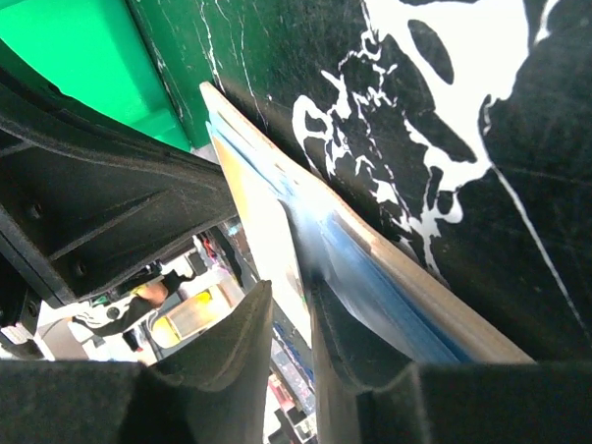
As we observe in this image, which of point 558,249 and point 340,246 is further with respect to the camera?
point 340,246

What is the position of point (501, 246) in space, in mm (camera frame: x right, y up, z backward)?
(31, -4, -65)

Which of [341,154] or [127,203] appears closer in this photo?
[341,154]

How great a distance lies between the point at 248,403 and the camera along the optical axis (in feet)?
0.231

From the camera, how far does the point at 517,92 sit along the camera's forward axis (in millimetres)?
49

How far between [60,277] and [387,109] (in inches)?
5.29

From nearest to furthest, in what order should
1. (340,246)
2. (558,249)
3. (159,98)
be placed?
(558,249) < (340,246) < (159,98)

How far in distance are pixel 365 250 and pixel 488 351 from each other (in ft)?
0.109

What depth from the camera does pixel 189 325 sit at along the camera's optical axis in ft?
3.019

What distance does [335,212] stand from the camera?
4.03 inches

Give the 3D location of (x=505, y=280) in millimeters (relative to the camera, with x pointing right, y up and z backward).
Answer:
(34, -9, -68)

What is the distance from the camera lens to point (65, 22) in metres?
0.200

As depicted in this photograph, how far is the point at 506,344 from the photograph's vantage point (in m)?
0.074

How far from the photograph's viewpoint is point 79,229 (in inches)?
6.15

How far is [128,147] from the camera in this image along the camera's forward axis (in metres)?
0.154

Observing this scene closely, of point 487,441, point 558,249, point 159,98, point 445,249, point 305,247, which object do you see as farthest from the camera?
point 159,98

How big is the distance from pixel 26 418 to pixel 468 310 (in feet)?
0.234

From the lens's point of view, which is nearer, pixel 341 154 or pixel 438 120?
pixel 438 120

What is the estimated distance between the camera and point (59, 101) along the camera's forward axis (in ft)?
0.491

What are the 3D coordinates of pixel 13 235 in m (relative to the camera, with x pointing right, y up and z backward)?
(-0.093, -0.004, -0.138)

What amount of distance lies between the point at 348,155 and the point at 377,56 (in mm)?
28

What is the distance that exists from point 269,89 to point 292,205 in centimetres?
3.2

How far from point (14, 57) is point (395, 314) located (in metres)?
0.152
